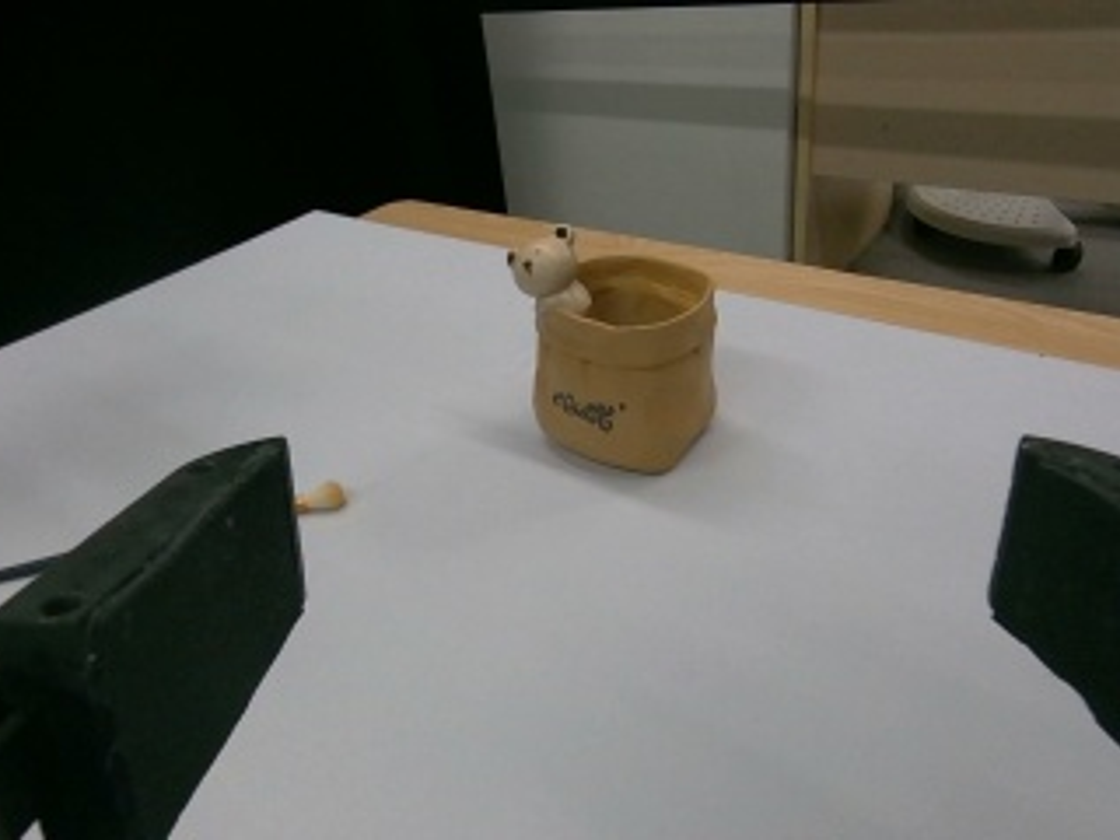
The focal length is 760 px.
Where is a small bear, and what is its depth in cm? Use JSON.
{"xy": [544, 260], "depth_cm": 31.0}
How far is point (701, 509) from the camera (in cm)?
32.0
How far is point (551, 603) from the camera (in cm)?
28.7
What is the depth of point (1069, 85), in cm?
118.8
